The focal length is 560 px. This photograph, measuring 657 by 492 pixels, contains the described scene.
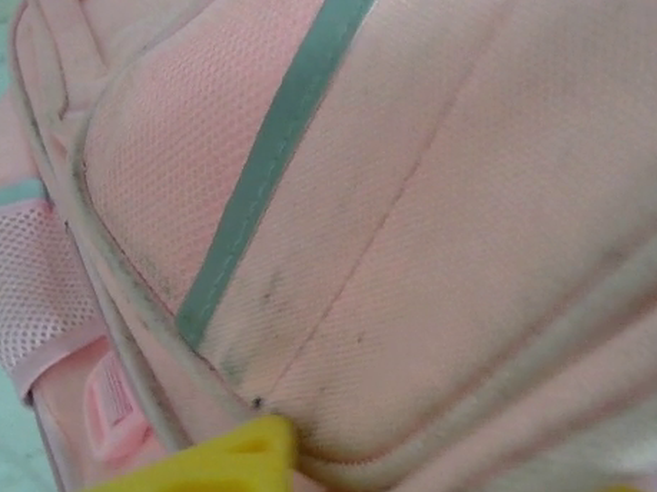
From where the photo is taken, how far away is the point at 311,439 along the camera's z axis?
0.274ft

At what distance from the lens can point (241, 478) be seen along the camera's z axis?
2.77 inches

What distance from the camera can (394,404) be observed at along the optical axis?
0.076 metres

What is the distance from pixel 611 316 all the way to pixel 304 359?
4.5cm

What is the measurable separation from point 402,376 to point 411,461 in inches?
0.44

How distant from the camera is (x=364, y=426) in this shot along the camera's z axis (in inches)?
3.05

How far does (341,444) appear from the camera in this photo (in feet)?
0.261

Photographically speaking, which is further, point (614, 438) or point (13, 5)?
point (13, 5)

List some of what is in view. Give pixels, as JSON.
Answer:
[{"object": "backpack", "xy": [478, 222]}]

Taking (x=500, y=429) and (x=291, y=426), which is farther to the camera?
(x=291, y=426)

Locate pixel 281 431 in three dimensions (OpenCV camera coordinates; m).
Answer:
(-0.007, 0.028, 0.083)

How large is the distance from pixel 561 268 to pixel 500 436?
21mm

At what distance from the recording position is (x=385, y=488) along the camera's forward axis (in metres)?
0.074

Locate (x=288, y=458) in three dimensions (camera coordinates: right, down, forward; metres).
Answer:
(-0.005, 0.029, 0.076)

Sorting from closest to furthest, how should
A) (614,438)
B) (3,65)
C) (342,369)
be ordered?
(614,438) → (342,369) → (3,65)

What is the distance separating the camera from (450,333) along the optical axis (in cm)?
7.3

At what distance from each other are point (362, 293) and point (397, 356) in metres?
0.011

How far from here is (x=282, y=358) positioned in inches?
3.52
